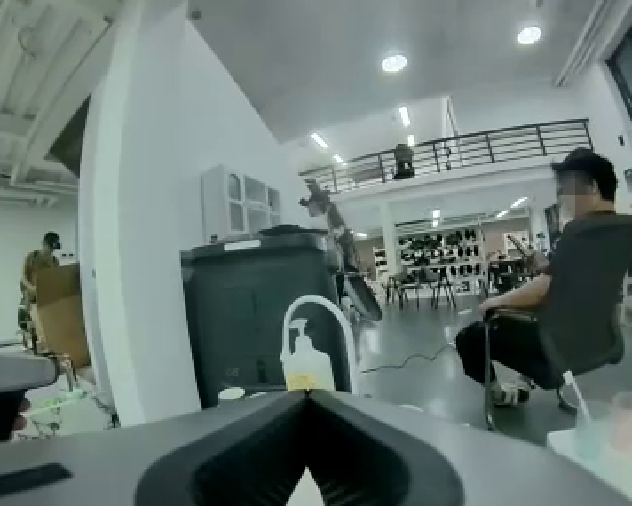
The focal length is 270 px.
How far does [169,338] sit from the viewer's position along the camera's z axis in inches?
33.07

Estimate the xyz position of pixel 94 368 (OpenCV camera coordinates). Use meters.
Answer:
(-1.324, 0.683, 1.255)

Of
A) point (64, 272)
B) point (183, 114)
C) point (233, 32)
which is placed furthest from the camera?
point (233, 32)

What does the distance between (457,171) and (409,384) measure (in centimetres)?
499.8

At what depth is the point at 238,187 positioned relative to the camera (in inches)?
94.79

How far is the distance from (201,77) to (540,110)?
6.498 m

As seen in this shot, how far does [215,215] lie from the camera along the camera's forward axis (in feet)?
7.307

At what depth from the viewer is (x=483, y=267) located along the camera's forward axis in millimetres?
5085

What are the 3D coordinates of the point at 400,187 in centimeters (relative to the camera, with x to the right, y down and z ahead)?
(188.1, -147.5, 578.4)

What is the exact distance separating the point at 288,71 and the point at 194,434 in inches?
233.31

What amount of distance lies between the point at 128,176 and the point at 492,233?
248.66 inches

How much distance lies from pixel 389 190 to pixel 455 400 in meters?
5.075

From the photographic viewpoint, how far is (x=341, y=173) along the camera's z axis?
20.742 feet

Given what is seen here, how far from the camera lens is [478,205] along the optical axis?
5476 millimetres

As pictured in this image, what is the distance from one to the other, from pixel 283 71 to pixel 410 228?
14.166 feet

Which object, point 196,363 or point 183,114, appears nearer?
point 196,363

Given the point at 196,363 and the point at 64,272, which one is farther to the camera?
the point at 64,272

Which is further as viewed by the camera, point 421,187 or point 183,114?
point 421,187

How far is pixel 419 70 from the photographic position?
15.482 feet

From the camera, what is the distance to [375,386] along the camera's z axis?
189.9 cm

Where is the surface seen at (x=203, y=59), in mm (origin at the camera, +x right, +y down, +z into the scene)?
(-1235, -2147, 2481)

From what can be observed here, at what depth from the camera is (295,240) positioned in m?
0.901

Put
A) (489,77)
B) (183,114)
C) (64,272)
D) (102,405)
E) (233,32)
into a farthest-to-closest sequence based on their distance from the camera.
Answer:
(489,77)
(233,32)
(183,114)
(64,272)
(102,405)
